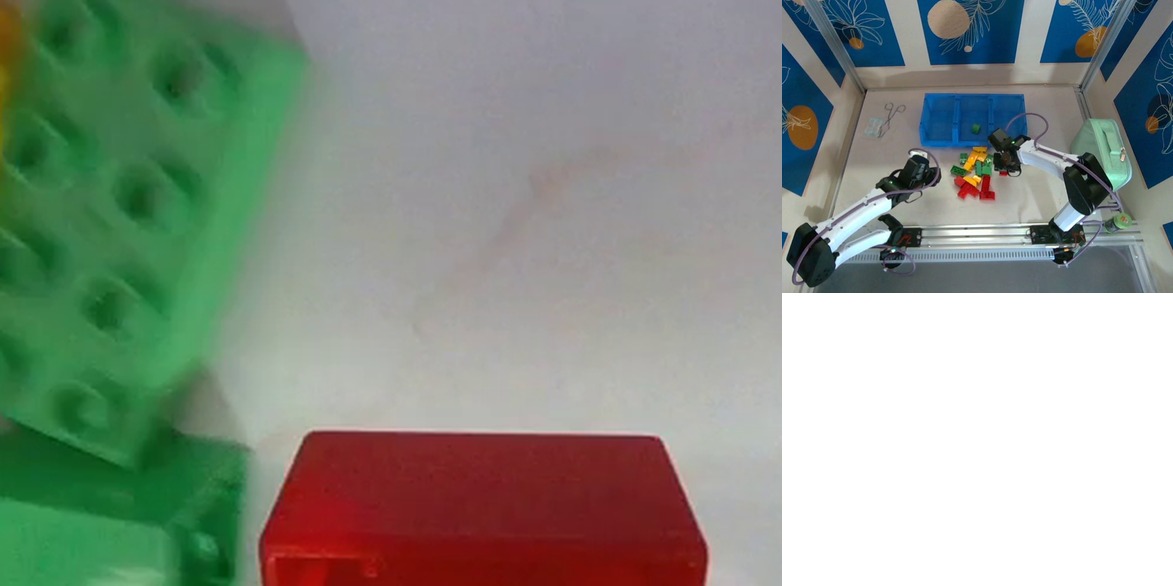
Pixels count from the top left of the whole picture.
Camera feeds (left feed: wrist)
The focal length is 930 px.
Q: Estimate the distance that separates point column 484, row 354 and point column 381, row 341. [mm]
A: 16 millimeters.
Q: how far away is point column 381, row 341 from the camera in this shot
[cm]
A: 14.4 centimeters.
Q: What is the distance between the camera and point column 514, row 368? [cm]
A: 14.1 centimeters.
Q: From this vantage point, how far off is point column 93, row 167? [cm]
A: 12.4 centimeters.
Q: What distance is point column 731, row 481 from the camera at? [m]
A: 0.138 meters.
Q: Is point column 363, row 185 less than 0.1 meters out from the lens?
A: No.
